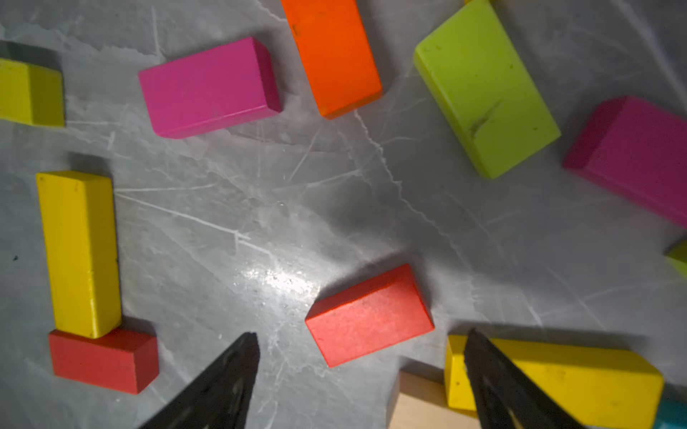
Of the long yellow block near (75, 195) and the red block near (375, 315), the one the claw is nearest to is the red block.
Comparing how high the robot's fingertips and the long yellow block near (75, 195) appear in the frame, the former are lower.
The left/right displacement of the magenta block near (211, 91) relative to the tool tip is 6.5cm left.
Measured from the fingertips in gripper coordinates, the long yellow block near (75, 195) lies 15.1cm left, 3.6cm up and 5.6cm forward.
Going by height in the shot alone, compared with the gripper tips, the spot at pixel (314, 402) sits lower.
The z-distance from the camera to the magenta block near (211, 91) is 11.1cm.
